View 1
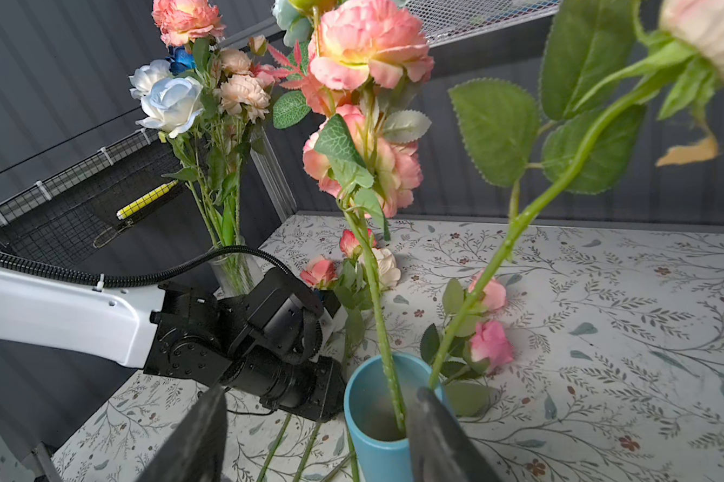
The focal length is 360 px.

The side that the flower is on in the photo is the left.
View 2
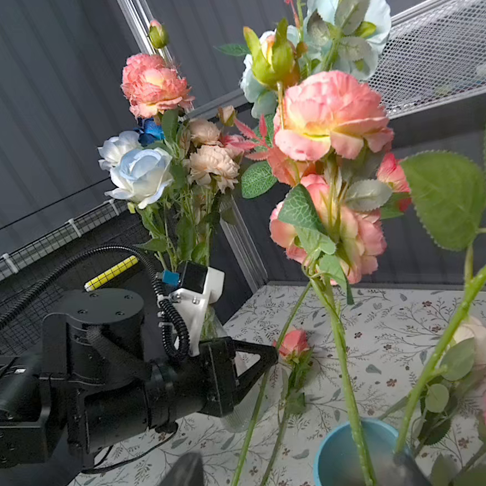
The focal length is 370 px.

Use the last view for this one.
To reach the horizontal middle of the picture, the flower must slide right.
